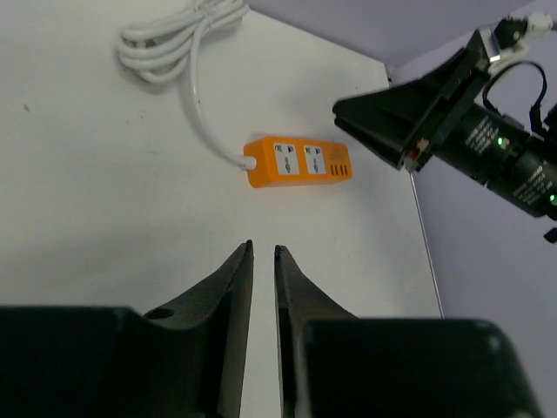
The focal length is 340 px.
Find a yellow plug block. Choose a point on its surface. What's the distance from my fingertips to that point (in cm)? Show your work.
Where the fingertips would meet: at (263, 251), depth ≈ 14.9 cm
Yellow plug block: at (289, 161), depth ≈ 36.8 cm
Ahead = object depth − fingertip depth = 36.8 − 14.9 = 21.9 cm
Right of the fingertips ≈ 1.9 cm
Down from the fingertips ≈ -7.1 cm
Distance = √(ahead² + right² + down²) = √(21.9² + 1.9² + (-7.1)²) = 23.1 cm
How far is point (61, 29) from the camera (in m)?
0.253
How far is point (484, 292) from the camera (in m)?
0.669
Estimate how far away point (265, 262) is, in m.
0.359
